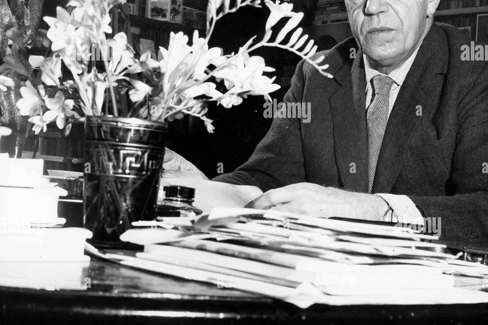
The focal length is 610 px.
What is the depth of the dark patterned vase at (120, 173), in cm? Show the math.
Edges: (126, 117), (115, 248)
Physical size: about 15.0 cm
Apparent size = sqrt((126 - 115)^2 + (248 - 117)^2) = 131 px
Distance = focal length * physical size / apparent size = 610 * 15.0 / 131 = 69.8 cm
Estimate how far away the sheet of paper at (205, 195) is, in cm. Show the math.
Edges: (161, 180), (261, 193)
Physical size: about 18.3 cm
Apparent size = sqrt((261 - 161)^2 + (193 - 180)^2) = 101 px
Distance = focal length * physical size / apparent size = 610 * 18.3 / 101 = 110.5 cm
